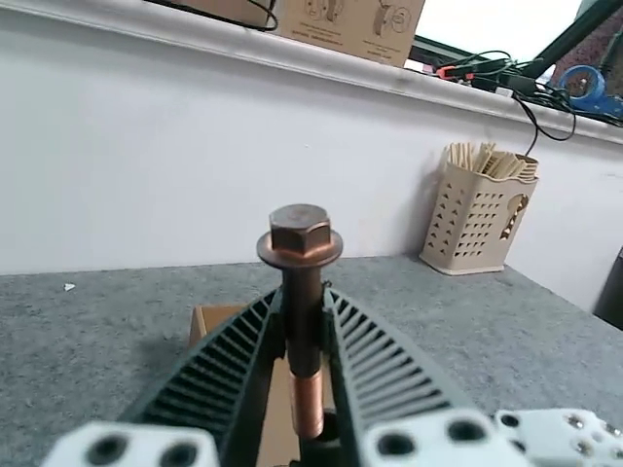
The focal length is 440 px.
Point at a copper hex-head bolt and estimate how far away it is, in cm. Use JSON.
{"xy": [302, 243], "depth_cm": 10.8}
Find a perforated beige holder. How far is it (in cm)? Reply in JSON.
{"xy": [479, 208], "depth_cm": 73.4}
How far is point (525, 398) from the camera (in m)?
0.44
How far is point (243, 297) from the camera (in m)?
0.49
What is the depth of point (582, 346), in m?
0.59
